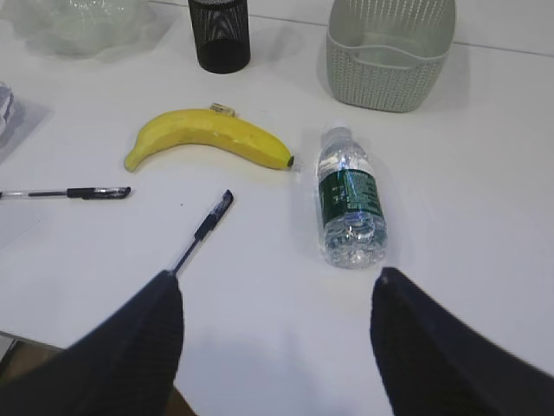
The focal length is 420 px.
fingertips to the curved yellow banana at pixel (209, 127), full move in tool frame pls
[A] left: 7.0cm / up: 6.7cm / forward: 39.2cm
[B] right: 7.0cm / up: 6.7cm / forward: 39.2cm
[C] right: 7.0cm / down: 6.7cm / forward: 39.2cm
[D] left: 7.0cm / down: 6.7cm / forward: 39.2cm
[D]
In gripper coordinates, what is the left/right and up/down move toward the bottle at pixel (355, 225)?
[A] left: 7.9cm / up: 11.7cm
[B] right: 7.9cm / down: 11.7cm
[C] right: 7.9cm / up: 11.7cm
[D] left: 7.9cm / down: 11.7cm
[B]
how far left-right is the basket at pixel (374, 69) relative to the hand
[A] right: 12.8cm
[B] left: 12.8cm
[A]
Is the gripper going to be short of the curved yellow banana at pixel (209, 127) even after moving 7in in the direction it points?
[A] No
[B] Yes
[B]
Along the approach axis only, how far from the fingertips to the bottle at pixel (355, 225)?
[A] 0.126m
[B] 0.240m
[B]
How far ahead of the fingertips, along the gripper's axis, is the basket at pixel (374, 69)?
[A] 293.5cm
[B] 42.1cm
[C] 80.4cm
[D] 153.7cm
[B]
